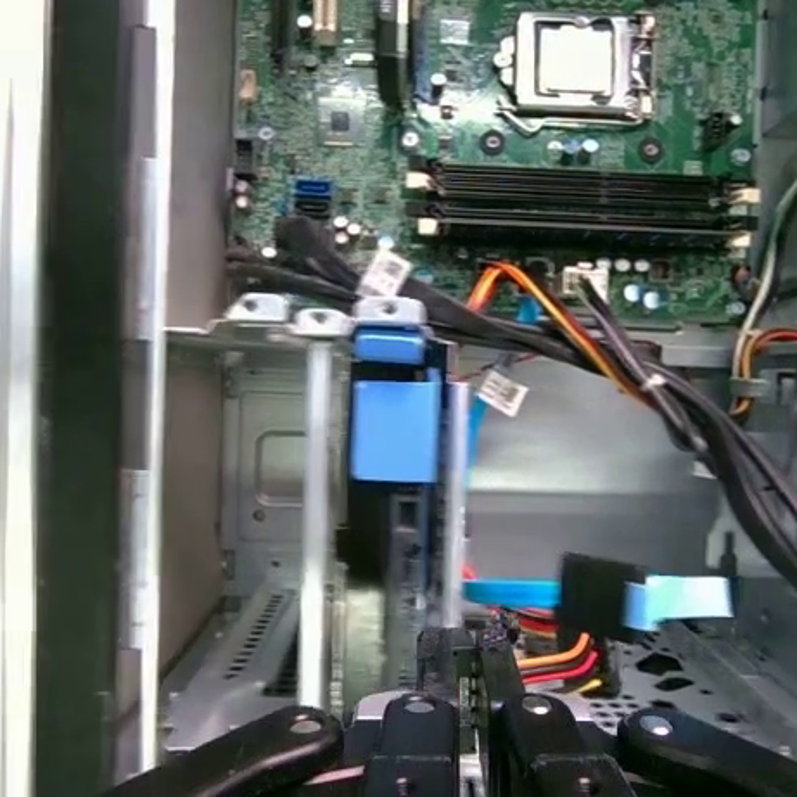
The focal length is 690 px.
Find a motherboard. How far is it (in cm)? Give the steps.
Position in the image: (540, 118)
Edges: (235, 146), (752, 146)
Apparent span = 752 - 235 = 517 px
Real span ~ 24.3 cm
Depth = focal length * real span / apparent span = 690 * 24.3 / 517 = 32.4 cm
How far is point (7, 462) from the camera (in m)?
0.333
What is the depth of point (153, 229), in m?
0.167
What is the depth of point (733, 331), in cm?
33.4
